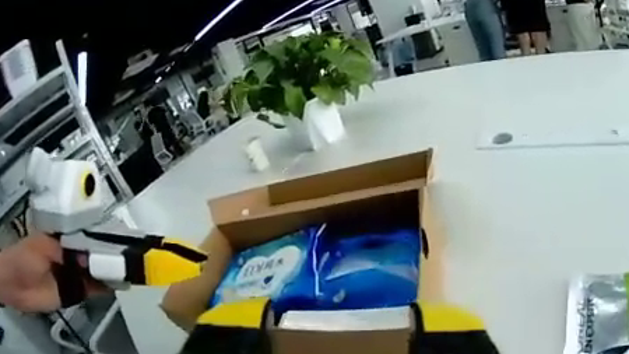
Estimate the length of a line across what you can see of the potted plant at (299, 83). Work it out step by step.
Physical size ≈ 26.2 cm
Opposite edges: (280, 126), (324, 33)
Size in pixels = √((324 − 280)² + (126 − 33)²) = 103 px
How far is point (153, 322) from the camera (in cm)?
36.9
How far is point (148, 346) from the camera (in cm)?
31.9
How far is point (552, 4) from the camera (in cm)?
193.0
